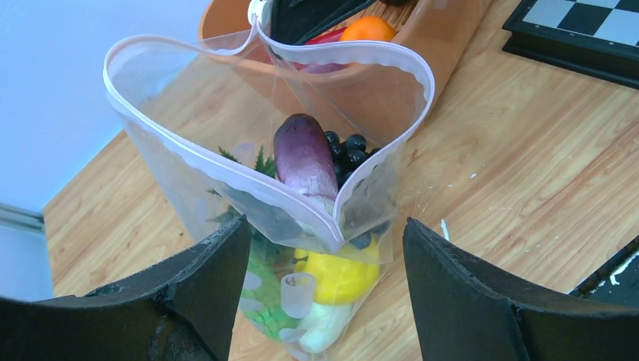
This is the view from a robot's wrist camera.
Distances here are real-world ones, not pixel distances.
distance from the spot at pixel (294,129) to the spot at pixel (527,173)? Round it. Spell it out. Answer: twenty-five centimetres
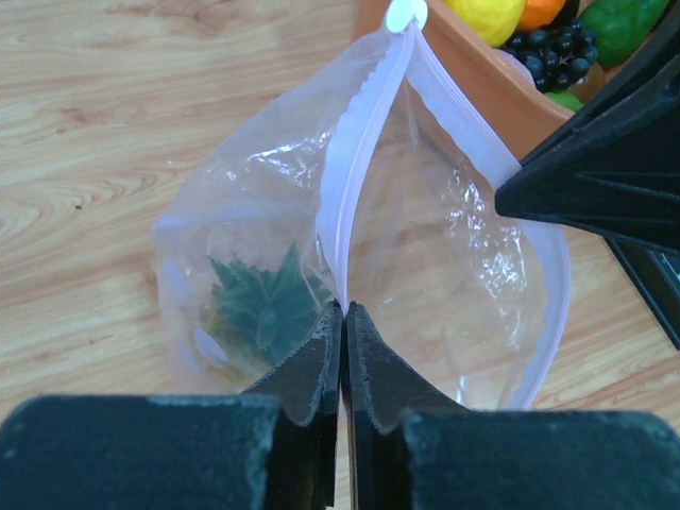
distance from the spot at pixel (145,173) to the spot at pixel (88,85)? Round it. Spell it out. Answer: eleven centimetres
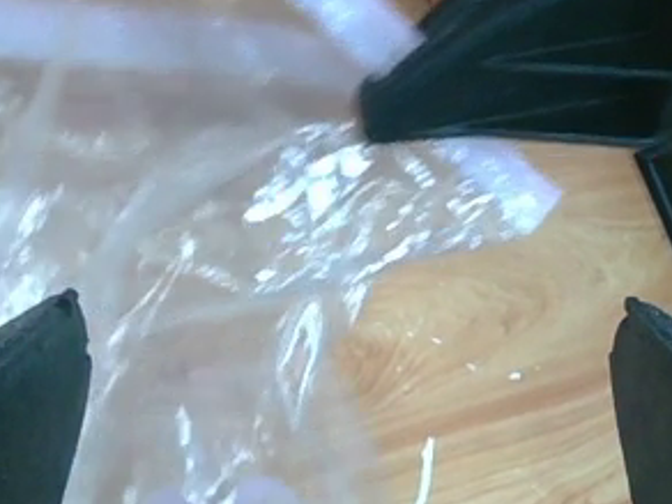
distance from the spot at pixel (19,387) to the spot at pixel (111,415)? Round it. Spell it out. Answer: nineteen centimetres
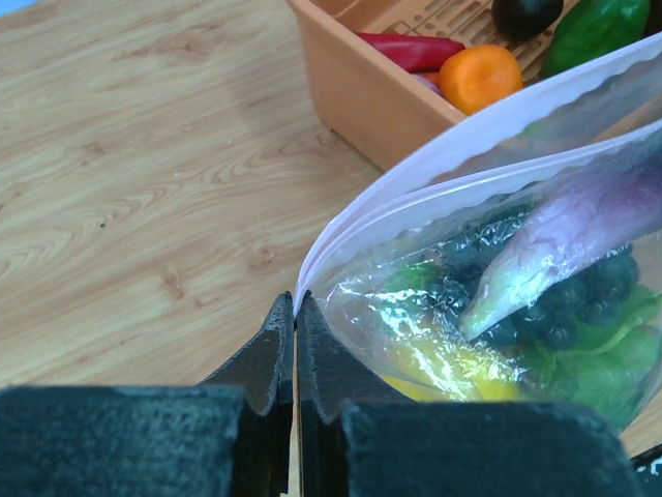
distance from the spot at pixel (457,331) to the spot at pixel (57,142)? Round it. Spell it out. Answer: forty-seven centimetres
